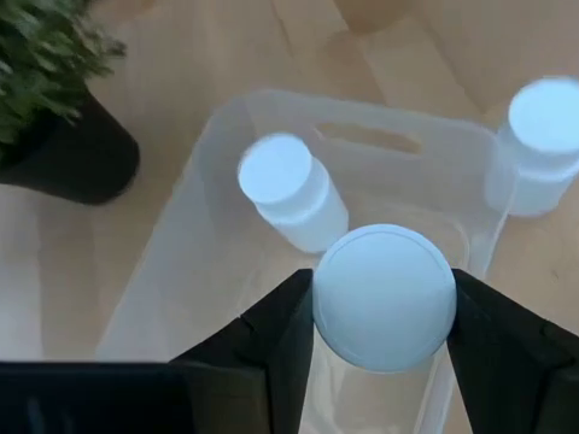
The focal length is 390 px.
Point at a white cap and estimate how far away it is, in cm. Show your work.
Pixel: (384, 282)
Opposite edges: (384, 224), (384, 371)
Apparent size = 371 - 224 = 147 px
True size ≈ 3.5 cm
Distance = focal length · true size / apparent size = 390 · 3.5 / 147 = 9.3 cm
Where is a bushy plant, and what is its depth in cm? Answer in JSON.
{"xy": [25, 48], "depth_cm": 16.5}
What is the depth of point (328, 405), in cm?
20.5
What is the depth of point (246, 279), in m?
0.24
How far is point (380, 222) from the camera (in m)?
0.23
